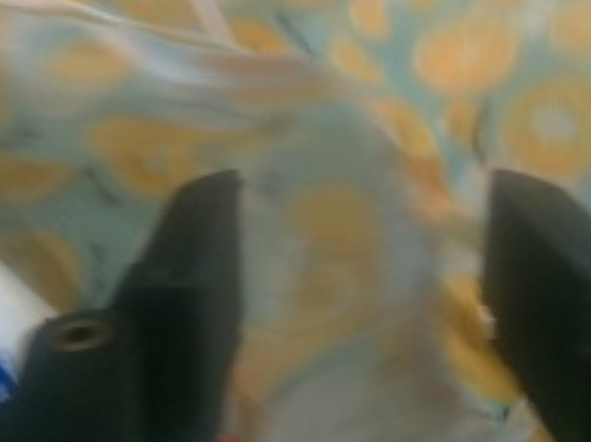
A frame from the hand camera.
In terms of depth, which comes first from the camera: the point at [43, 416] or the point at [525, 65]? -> The point at [43, 416]
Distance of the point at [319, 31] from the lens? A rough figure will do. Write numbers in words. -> Thirty-one centimetres
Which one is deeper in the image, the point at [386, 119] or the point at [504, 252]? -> The point at [386, 119]
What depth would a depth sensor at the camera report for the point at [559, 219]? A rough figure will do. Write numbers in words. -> Eight centimetres
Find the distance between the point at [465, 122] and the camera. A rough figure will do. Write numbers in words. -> Twenty-seven centimetres
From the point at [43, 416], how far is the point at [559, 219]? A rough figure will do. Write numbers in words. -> Six centimetres
